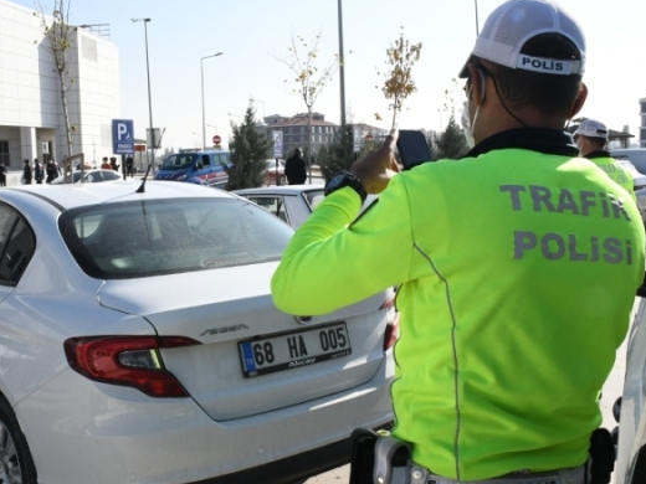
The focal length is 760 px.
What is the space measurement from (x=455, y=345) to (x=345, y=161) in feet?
69.3

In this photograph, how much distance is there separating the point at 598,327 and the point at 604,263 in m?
0.13

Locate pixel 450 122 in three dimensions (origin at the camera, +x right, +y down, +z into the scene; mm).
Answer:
(4247, -4019, 26112)

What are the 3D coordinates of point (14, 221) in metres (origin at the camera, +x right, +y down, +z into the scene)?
(-1.66, -0.11, 3.97)

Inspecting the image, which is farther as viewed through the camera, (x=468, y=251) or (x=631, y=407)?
(x=631, y=407)

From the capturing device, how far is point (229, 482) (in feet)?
9.98

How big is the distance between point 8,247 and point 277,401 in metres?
1.75

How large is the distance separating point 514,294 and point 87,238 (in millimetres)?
2607

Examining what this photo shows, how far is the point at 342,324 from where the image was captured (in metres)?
3.51

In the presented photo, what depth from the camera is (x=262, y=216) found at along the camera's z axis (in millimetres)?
4428

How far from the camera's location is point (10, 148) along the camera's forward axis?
46.5m

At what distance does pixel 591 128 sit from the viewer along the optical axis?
20.6 ft

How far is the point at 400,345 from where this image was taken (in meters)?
1.70

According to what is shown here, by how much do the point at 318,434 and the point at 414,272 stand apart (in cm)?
190

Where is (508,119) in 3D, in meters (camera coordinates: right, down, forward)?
(0.41, -0.27, 1.73)

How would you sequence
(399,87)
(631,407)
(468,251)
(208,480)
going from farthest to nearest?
(399,87) > (208,480) > (631,407) > (468,251)

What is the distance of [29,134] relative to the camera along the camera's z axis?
4701 centimetres

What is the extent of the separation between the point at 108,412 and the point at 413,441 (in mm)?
1656

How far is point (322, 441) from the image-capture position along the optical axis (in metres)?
3.33

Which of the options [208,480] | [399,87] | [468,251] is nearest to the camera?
[468,251]

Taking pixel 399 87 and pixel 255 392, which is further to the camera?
pixel 399 87

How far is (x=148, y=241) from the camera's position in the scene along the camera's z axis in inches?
148

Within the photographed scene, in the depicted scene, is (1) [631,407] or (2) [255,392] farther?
(2) [255,392]
